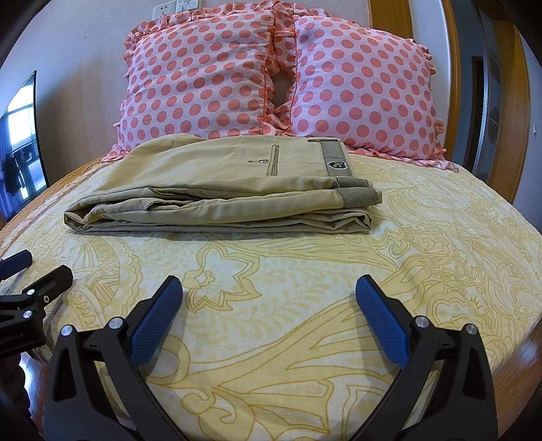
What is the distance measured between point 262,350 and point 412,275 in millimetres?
105

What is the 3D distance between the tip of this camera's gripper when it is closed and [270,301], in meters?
0.02

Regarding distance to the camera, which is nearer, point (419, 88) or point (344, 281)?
point (344, 281)

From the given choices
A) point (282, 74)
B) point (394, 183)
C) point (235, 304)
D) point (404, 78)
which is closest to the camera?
point (235, 304)

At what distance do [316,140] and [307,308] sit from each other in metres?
0.26

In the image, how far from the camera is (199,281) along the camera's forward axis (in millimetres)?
119

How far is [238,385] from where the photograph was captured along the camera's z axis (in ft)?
0.22

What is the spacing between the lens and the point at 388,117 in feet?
1.16

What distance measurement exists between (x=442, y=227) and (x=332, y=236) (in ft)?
0.42

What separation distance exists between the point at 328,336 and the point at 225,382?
0.05 m

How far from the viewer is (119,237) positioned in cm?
15.2

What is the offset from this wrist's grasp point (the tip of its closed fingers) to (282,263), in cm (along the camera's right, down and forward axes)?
(0.7, -1.0, 0.5)

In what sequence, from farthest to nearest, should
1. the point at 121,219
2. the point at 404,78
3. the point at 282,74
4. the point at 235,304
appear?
1. the point at 282,74
2. the point at 404,78
3. the point at 121,219
4. the point at 235,304

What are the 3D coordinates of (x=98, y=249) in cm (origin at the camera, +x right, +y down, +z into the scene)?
(-15.3, 2.4, 13.7)

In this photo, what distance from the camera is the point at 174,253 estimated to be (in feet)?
0.46

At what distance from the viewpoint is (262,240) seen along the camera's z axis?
0.15 metres

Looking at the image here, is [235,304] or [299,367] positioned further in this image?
[235,304]

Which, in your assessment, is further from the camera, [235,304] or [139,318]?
[235,304]

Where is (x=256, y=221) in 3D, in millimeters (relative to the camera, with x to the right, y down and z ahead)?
(-11, -1, 157)

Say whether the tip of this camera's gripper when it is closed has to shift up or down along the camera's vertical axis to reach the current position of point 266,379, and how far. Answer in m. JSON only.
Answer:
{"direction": "down", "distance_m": 0.030}

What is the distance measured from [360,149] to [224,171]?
32.4cm

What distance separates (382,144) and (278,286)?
41.6 cm

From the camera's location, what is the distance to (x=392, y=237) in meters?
0.15

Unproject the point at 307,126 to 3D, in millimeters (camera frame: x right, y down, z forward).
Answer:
(79, -207, 410)

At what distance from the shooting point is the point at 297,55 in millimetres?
395

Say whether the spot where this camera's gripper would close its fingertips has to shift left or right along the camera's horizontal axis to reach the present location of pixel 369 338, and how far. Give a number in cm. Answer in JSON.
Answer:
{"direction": "right", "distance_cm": 4.9}

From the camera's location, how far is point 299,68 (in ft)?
1.30
